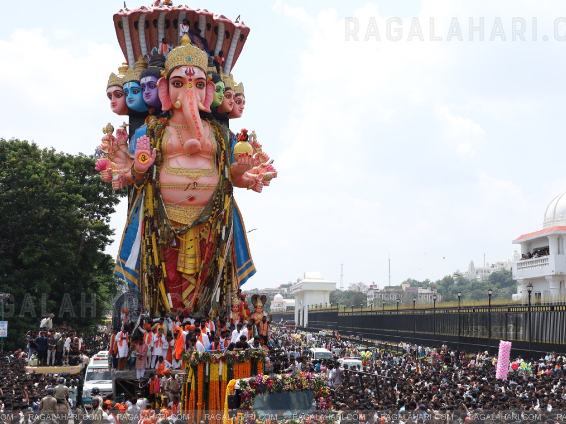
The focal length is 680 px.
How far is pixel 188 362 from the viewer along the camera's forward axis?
15.2m

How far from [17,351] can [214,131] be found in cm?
1273

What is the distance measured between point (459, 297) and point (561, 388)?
17.2 m

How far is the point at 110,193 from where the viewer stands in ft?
125

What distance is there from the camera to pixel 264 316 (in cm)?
2197

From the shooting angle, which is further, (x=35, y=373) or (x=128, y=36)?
(x=128, y=36)

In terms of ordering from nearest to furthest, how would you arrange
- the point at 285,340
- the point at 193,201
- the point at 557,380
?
the point at 557,380 < the point at 193,201 < the point at 285,340

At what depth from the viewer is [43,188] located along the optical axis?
32.9 meters

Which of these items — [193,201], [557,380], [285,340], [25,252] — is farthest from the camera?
[285,340]

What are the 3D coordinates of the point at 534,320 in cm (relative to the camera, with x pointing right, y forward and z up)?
(1081, 2924, -467)

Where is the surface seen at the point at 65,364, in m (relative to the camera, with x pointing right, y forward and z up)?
(-7.69, 24.16, -5.40)

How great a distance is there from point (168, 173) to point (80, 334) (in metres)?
15.1

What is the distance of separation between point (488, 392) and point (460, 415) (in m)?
5.38

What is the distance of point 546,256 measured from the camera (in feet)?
128

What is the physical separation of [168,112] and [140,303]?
7.04 meters

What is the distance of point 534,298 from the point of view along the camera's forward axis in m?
38.3

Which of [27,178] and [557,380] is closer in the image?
[557,380]

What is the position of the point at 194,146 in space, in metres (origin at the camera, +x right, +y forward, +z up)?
(-3.08, 23.92, 2.30)

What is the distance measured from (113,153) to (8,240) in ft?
36.6

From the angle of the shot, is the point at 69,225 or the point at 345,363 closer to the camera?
the point at 345,363

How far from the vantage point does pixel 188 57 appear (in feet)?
78.7

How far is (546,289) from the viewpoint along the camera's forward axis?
130 ft

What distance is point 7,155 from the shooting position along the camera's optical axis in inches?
1304
